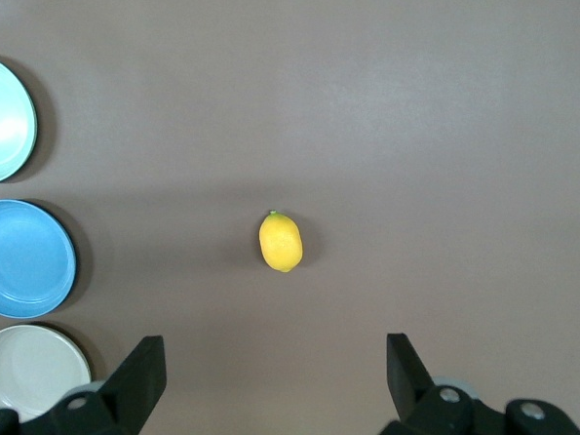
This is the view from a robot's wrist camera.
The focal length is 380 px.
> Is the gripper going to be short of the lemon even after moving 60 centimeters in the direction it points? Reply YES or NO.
NO
